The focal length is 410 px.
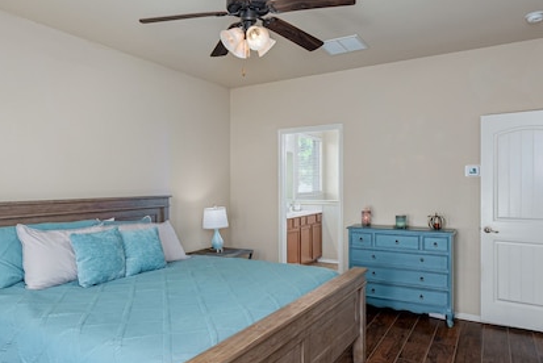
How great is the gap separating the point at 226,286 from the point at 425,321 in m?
2.40

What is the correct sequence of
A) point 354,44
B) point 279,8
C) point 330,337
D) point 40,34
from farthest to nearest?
1. point 354,44
2. point 40,34
3. point 330,337
4. point 279,8

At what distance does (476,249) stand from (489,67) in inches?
70.3

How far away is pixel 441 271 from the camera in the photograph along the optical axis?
4081 mm

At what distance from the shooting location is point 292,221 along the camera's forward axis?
19.0 ft

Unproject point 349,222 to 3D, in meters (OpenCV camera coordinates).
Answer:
(0.89, 0.49, 4.86)

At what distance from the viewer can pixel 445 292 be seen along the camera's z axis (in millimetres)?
4080

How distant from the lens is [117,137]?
3.94 meters

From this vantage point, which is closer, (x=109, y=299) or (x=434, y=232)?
(x=109, y=299)

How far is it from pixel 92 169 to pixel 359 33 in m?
2.68

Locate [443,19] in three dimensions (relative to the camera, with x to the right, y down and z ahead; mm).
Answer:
(1360, -1292, 3354)

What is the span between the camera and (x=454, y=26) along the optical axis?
11.6 feet

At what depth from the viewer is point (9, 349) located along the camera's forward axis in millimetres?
2035

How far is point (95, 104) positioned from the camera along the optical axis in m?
3.71

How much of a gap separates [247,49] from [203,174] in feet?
9.27

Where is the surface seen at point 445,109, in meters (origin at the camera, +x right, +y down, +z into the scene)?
(1.78, -0.74, 4.35)

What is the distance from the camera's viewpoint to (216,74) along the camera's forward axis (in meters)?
4.85

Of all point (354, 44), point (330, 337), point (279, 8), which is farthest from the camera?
point (354, 44)

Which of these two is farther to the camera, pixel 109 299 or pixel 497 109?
pixel 497 109

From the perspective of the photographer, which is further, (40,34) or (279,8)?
(40,34)

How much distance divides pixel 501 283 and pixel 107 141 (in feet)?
13.1

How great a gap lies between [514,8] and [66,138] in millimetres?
3727

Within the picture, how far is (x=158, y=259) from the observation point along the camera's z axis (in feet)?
10.6
